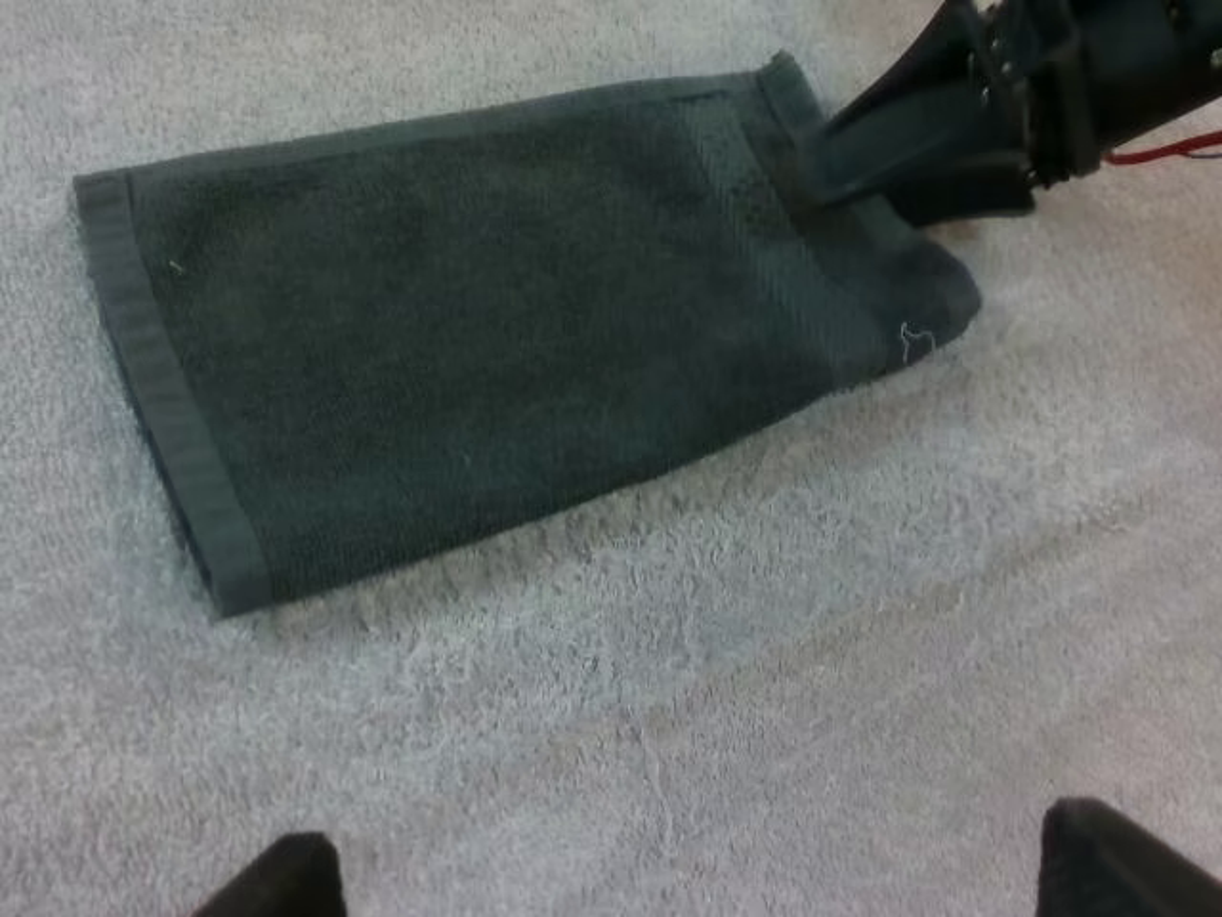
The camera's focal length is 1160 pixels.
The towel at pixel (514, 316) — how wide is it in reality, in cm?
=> 14.4
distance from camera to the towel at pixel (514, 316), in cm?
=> 38.1
